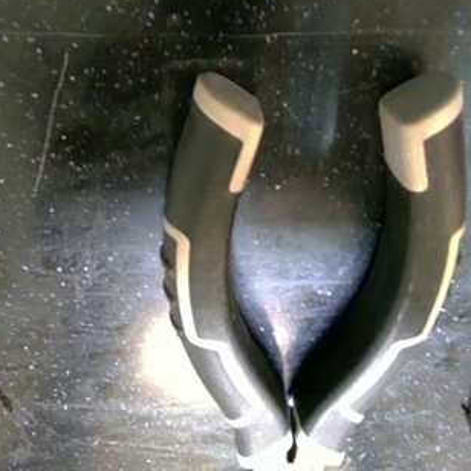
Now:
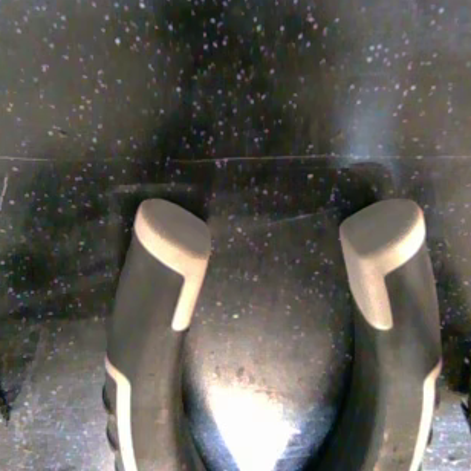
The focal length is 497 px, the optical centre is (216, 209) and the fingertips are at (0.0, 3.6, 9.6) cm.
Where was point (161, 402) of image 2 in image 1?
[217, 258]
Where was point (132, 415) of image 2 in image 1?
[190, 270]
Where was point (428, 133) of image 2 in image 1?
out of view
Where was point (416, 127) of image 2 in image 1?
[460, 2]
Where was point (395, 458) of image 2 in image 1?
[417, 307]
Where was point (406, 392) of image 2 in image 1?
[433, 248]
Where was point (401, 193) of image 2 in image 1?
[439, 68]
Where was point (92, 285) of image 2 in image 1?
[146, 158]
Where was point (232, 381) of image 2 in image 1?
[271, 248]
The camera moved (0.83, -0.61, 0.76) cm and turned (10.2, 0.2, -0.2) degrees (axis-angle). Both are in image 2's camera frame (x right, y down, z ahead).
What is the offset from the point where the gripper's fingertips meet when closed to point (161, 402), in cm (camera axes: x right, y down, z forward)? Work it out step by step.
Match in image 1: (217, 258)
Lens distortion: small
Corrected for the turn = (217, 258) rotated by (-10.2, -0.2, 0.2) degrees = (215, 350)
Shift in x = 215 − 161 = 54 px
Pixels from centre = 215 − 216 = -1 px
Depth = (focal length × move right − pixels from centre × move ahead) / shift = (497 × 0.83 − (-1) × 0.76) / 54 = (412.51 − (-0.76)) / 54 = 413.27 / 54 = 7.7 cm
Right of the camera = (x − centre x) × depth / focal length = (161 − 216) × 7.7 / 497 = -0.9 cm
Down from the camera = (y − centre y) × depth / focal length = (402 − 209) × 7.7 / 497 = 3.0 cm
Offset = (right, down, depth) − fingertips = (-0.9, 3.0, 7.7) − (0.0, 3.6, 9.6) = (-0.9, -0.6, -1.9) cm
Would closing now pinch that exact spot? maybe
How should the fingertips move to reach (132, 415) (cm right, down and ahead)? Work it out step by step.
Match in image 1: (190, 270)
Lens distortion: small
Corrected for the turn = (190, 270) rotated by (-10.2, -0.2, 0.2) degrees = (187, 363)
Shift in x = 187 − 132 = 55 px
Pixels from centre = 187 − 216 = -29 px
Depth = (focal length × move right − pixels from centre × move ahead) / shift = (497 × 0.83 − (-29) × 0.76) / 55 = (412.51 − (-22.04)) / 55 = 434.55 / 55 = 7.9 cm
Right of the camera = (x − centre x) × depth / focal length = (132 − 216) × 7.9 / 497 = -1.3 cm
Down from the camera = (y − centre y) × depth / focal length = (415 − 209) × 7.9 / 497 = 3.3 cm
Offset = (right, down, depth) − fingertips = (-1.3, 3.3, 7.9) − (0.0, 3.6, 9.6) = (-1.3, -0.3, -1.7) cm
Would closing now pinch that exact spot? maybe
